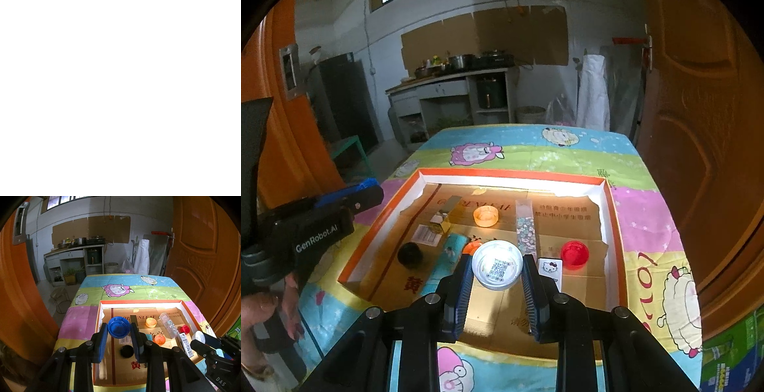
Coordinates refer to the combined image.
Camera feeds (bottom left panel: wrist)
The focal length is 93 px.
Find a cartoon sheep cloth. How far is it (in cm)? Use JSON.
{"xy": [120, 288], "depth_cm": 39.7}
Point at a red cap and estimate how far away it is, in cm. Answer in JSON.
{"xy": [184, 329], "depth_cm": 21.3}
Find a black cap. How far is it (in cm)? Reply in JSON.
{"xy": [126, 351], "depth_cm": 17.2}
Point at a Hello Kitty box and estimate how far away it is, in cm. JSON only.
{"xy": [185, 344], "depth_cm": 17.5}
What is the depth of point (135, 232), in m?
1.560
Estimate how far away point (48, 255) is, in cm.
119.3
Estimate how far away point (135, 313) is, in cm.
27.9
